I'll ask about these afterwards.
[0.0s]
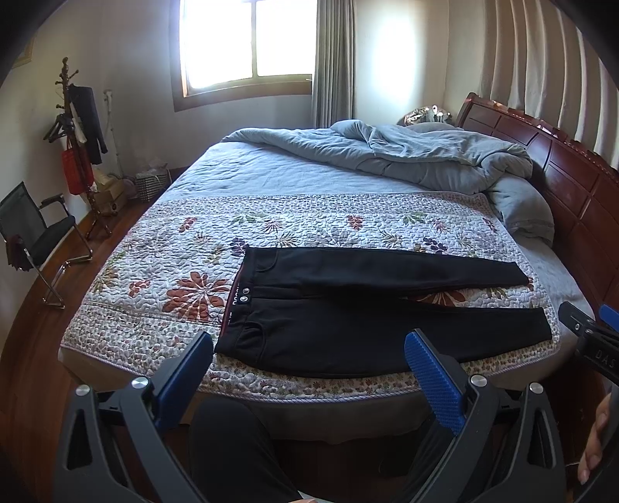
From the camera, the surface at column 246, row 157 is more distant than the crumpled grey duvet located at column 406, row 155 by 35.9 cm.
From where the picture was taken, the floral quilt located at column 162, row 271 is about 61.1 cm away.
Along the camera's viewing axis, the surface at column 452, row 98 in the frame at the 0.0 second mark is 148.9 cm out.
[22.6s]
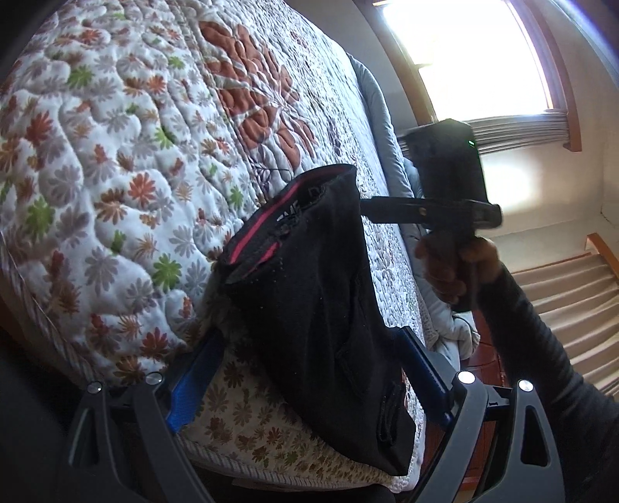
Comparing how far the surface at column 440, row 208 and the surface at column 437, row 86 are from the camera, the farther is the surface at column 437, row 86.
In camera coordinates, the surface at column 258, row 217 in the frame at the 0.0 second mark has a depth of 83.2 cm.
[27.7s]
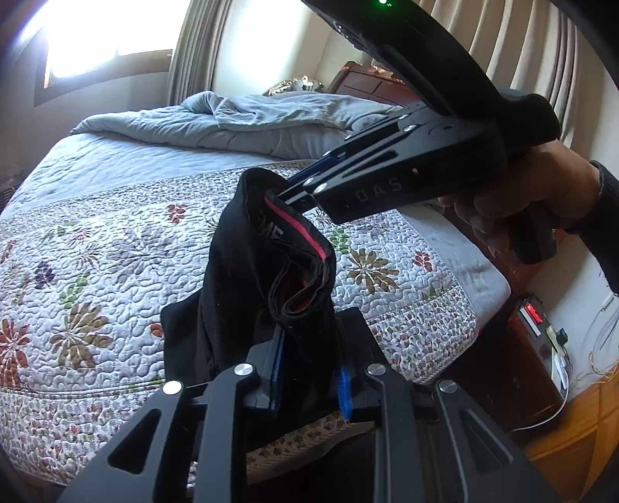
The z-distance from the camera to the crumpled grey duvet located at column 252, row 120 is 80.3 cm.
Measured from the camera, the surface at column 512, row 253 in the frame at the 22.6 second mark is 166.2 cm away.
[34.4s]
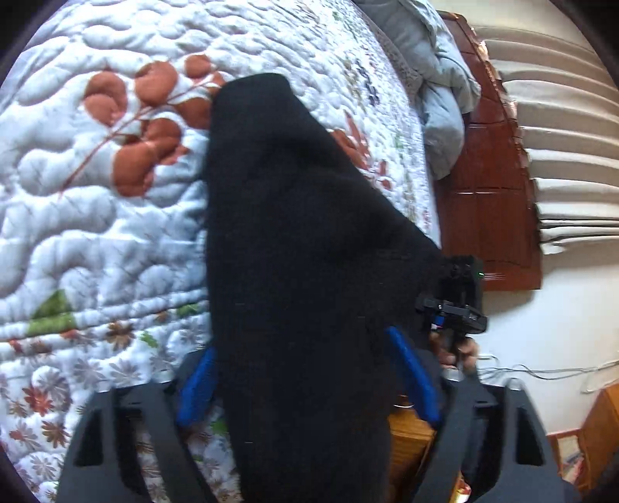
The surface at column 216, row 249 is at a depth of 9.3 cm.
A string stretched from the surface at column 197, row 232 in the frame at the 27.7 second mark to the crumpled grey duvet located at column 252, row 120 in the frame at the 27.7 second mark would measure 61.5 cm.
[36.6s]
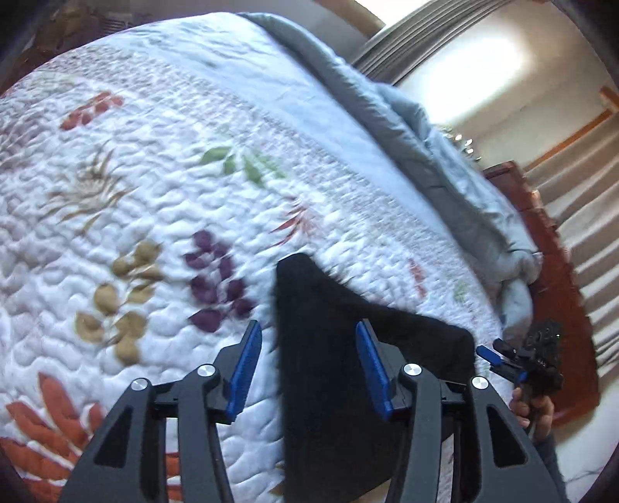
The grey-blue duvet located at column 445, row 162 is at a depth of 80.3 cm.
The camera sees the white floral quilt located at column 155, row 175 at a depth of 21.0 cm.
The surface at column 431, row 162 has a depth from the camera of 74.2 cm.
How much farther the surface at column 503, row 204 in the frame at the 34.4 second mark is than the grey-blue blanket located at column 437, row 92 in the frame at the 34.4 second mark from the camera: 19.2 cm.
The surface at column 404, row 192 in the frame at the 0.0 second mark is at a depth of 96.3 cm.
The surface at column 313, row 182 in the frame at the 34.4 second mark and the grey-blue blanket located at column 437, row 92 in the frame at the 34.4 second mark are 82.8 cm apart.
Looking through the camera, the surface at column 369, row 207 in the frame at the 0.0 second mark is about 87.1 cm away.
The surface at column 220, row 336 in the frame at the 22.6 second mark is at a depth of 9.7 cm.
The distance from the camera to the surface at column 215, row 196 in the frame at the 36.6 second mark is 25.4 cm.
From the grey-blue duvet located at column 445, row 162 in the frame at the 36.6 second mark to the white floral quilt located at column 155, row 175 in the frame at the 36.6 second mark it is 99.3 cm.
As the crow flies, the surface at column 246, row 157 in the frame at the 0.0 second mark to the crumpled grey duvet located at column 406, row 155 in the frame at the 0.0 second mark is 93.9 cm.
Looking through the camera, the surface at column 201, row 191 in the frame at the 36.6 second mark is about 24.3 cm away.
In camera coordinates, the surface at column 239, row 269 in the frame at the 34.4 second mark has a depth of 9.7 cm.
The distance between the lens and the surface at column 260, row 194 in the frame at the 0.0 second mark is 98.3 cm.
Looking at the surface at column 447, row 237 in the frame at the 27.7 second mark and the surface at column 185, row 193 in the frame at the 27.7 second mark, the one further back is the surface at column 447, row 237 in the frame at the 27.7 second mark.
